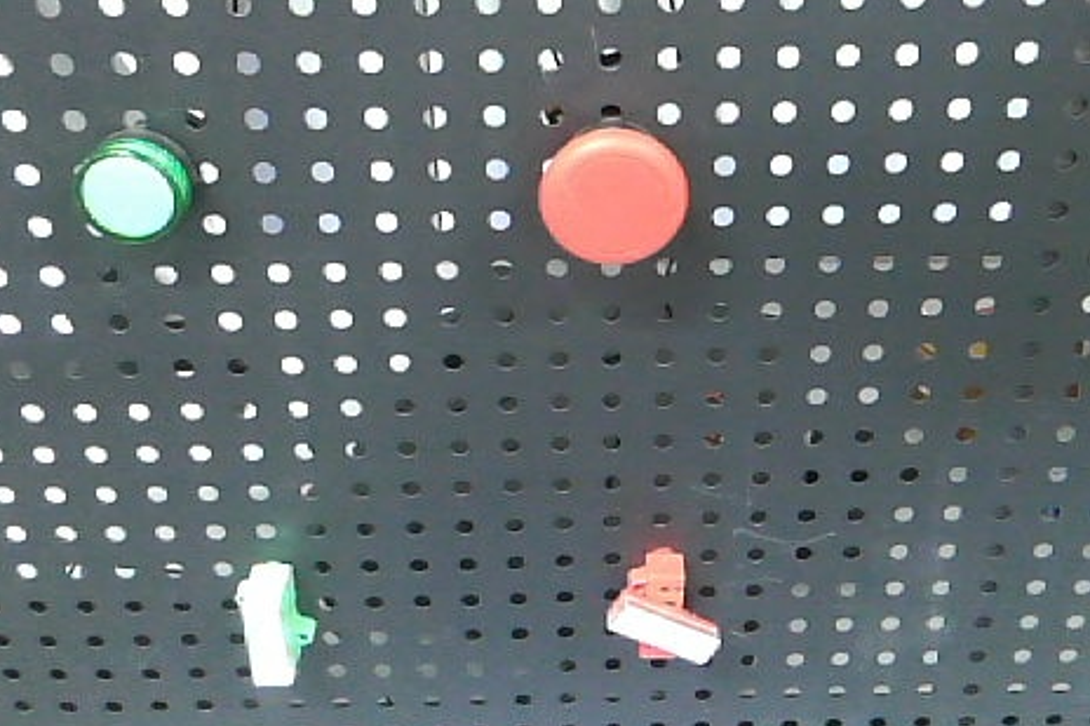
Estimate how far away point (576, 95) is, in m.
0.310
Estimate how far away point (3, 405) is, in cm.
34.9
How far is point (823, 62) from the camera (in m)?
0.306
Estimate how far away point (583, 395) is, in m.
0.353
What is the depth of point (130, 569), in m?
0.380
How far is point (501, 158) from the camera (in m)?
0.318
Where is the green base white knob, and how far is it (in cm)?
(271, 586), 37.2 cm
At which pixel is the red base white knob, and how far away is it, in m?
(656, 588), 0.375 m
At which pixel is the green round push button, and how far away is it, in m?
(130, 186), 0.304 m
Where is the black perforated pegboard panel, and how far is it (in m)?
(433, 222), 0.325 m
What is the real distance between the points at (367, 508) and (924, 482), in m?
0.179
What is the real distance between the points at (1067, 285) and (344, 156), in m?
0.213
